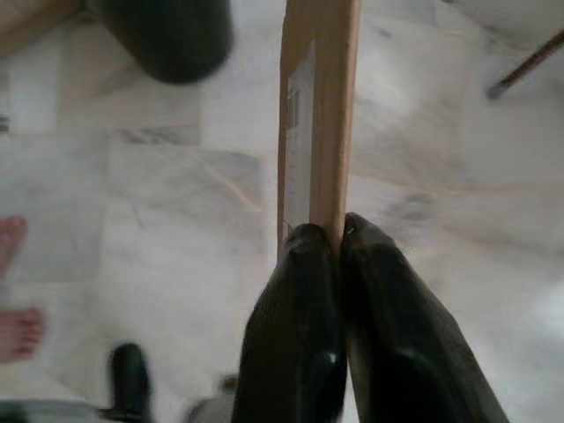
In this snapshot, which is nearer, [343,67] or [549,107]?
[343,67]

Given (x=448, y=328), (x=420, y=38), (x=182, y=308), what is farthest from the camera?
(x=420, y=38)

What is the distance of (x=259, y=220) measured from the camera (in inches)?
27.72

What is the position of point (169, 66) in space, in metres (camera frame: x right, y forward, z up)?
(-0.232, 0.736, 0.290)

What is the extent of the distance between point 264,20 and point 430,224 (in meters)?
0.59

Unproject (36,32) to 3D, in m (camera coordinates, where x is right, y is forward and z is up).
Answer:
(-0.575, 0.837, 0.409)

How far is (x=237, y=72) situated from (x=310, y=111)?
0.76 meters

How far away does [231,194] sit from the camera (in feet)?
2.37

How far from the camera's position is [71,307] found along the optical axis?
0.70 meters

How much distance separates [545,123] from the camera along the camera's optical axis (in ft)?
2.62

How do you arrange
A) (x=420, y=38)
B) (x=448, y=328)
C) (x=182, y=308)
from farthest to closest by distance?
(x=420, y=38) > (x=182, y=308) > (x=448, y=328)

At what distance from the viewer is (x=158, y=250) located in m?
0.71

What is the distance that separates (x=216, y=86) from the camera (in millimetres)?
805

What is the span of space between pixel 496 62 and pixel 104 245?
0.94m

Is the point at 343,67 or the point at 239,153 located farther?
the point at 239,153

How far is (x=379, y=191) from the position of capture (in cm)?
71.7

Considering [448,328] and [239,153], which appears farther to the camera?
[239,153]

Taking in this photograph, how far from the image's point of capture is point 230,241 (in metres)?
0.70

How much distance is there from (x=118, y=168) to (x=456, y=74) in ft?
2.57

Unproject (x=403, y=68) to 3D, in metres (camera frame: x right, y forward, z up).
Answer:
(0.273, 0.802, 0.312)

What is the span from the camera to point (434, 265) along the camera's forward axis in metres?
0.68

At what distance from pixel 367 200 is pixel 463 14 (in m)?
0.51

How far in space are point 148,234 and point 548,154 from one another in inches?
34.77
